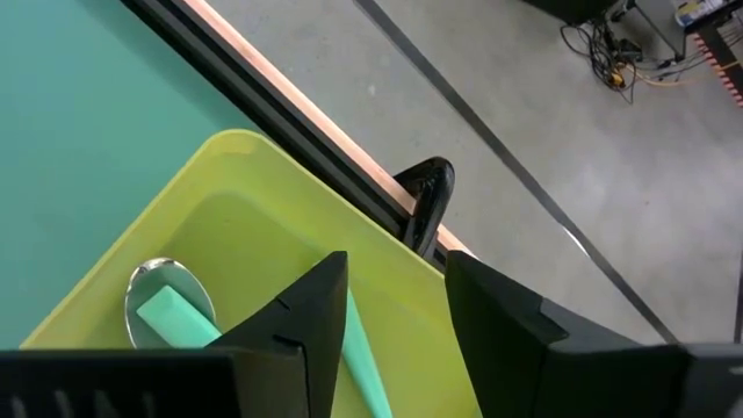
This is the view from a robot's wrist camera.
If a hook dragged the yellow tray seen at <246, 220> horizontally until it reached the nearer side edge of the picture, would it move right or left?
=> left
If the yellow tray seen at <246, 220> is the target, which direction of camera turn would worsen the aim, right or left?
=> right
